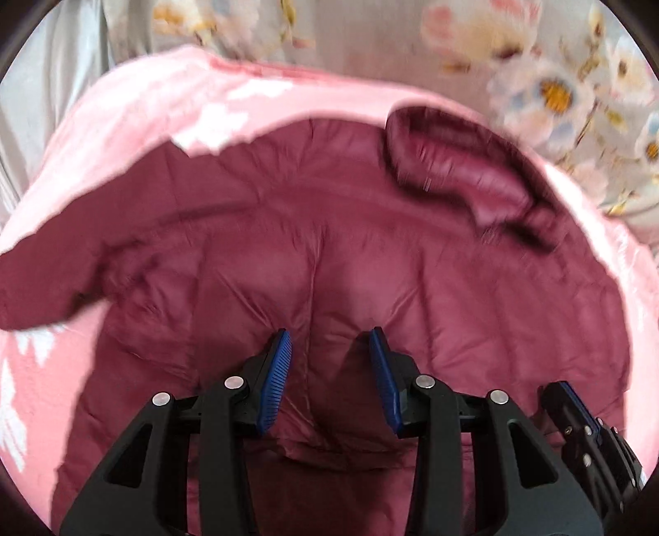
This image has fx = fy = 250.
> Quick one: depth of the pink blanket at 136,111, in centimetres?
Estimated at 24.5 cm.
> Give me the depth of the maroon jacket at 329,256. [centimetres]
About 16.2 cm from the camera.
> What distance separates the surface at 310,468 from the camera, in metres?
The surface at 310,468 sits about 0.090 m away.
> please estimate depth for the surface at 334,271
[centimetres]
It's 15.6 cm away.
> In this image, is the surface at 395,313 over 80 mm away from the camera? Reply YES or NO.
YES
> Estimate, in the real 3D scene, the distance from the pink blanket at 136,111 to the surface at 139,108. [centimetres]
Straight line: 0.8 cm.
